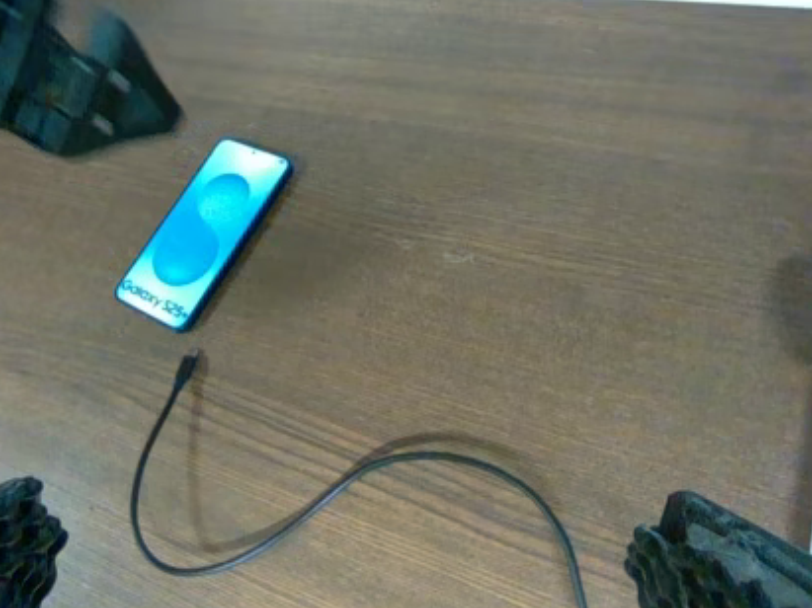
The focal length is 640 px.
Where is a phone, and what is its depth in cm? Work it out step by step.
Position in the image: (166, 287)
Opposite edges: (147, 315), (263, 150)
Apparent size = √((263 - 147)² + (315 - 150)²) = 202 px
Real size ≈ 15.8 cm
Distance from the camera = focal length · real size / apparent size = 640 · 15.8 / 202 = 50.1 cm
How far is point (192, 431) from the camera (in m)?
0.435
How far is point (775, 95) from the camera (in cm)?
43.9
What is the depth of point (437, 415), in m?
0.400
